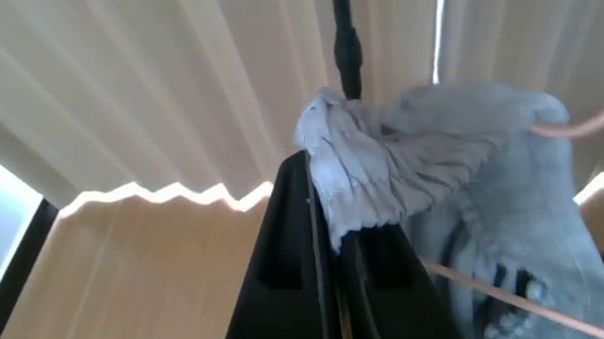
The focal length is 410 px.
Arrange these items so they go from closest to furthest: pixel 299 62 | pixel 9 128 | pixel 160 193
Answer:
1. pixel 299 62
2. pixel 9 128
3. pixel 160 193

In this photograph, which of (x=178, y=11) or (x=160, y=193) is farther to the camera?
(x=160, y=193)

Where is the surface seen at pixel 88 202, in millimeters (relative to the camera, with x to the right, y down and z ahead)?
(-796, 123, 1490)

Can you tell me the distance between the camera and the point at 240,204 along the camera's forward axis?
1358mm

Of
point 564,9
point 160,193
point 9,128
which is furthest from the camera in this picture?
point 160,193

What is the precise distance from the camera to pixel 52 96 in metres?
1.017

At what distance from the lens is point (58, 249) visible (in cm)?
140.7

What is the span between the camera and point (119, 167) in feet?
4.248

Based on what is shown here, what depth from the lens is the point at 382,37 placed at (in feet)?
2.588

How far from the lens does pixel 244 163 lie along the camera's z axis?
46.86 inches

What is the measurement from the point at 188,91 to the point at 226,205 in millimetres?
512

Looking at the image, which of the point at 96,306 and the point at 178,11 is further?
the point at 96,306

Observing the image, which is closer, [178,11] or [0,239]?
[178,11]

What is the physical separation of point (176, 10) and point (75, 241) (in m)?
1.014

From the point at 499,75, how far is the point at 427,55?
0.507 feet

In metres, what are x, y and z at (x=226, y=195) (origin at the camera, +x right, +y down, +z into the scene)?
(-0.256, 0.086, 1.370)

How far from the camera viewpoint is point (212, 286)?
4.003 feet

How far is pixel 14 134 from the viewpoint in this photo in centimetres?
119.7

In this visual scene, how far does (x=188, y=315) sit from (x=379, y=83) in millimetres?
846

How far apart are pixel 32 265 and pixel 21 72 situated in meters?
0.773

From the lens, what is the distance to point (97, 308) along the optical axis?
1.256 m

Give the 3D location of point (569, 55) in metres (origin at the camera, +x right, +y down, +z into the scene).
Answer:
(0.493, -0.210, 0.773)

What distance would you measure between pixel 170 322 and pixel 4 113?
2.460ft
